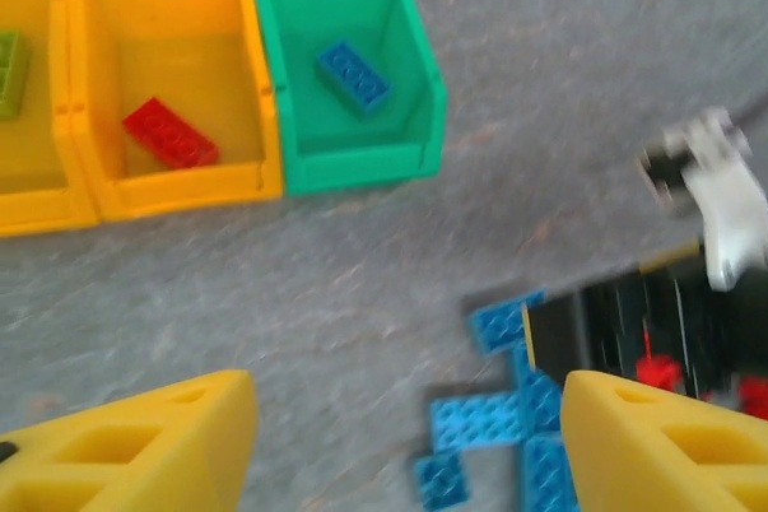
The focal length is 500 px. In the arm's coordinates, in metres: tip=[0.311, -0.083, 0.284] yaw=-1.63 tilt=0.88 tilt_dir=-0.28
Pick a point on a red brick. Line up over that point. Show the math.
Red brick: pixel (170, 133)
Going straight down, the gripper lands at: (311, 410)
Error right in the picture ≈ -0.116 m
Error up in the picture ≈ 0.189 m
Picture right, in the arm's axes = (cos(yaw), sin(yaw)) = (cos(-1.63), sin(-1.63)) = (-0.059, -0.998)
Picture up, in the arm's axes = (-sin(yaw), cos(yaw)) = (0.998, -0.059)
Move = error right × picture right + error up × picture up = -0.116 × (-0.059, -0.998) + 0.189 × (0.998, -0.059) = (0.195, 0.105) m
New position = tip + move = (0.311, -0.083) + (0.195, 0.105) = (0.506, 0.022) m
Distance to move = √(0.195² + 0.105²) = 0.221 m
Lined up already (within 0.02 m)? 0.221 ≥ 0.02, so no
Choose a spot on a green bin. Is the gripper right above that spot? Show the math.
Green bin: pixel (363, 168)
Going straight down, the gripper lands at: (311, 410)
Error right in the picture ≈ 0.026 m
Error up in the picture ≈ 0.167 m
Picture right, in the arm's axes = (cos(yaw), sin(yaw)) = (cos(-1.63), sin(-1.63)) = (-0.059, -0.998)
Picture up, in the arm's axes = (-sin(yaw), cos(yaw)) = (0.998, -0.059)
Move = error right × picture right + error up × picture up = 0.026 × (-0.059, -0.998) + 0.167 × (0.998, -0.059) = (0.165, -0.036) m
New position = tip + move = (0.311, -0.083) + (0.165, -0.036) = (0.476, -0.119) m
Distance to move = √(0.165² + (-0.036)²) = 0.169 m
Lined up (within 0.02 m)? 0.169 ≥ 0.02, so no
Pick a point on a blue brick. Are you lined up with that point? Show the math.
Blue brick: pixel (353, 74)
Going straight down, the gripper lands at: (311, 410)
Error right in the picture ≈ 0.017 m
Error up in the picture ≈ 0.263 m
Picture right, in the arm's axes = (cos(yaw), sin(yaw)) = (cos(-1.63), sin(-1.63)) = (-0.059, -0.998)
Picture up, in the arm's axes = (-sin(yaw), cos(yaw)) = (0.998, -0.059)
Move = error right × picture right + error up × picture up = 0.017 × (-0.059, -0.998) + 0.263 × (0.998, -0.059) = (0.261, -0.032) m
New position = tip + move = (0.311, -0.083) + (0.261, -0.032) = (0.572, -0.115) m
Distance to move = √(0.261² + (-0.032)²) = 0.263 m
Lined up (within 0.02 m)? 0.263 ≥ 0.02, so no
